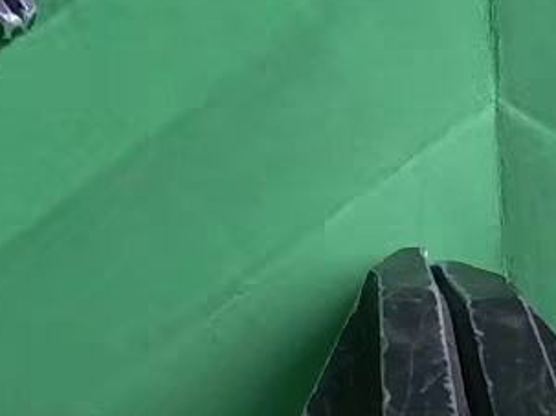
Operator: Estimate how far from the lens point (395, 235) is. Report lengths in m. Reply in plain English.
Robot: 0.108 metres from the camera.
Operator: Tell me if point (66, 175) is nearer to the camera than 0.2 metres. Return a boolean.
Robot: true
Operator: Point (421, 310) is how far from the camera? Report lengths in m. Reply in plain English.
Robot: I'd estimate 0.074 metres.
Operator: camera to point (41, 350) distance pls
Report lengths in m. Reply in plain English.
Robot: Around 0.109 metres.
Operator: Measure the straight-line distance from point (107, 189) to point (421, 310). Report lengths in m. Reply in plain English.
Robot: Somewhere around 0.063 metres.
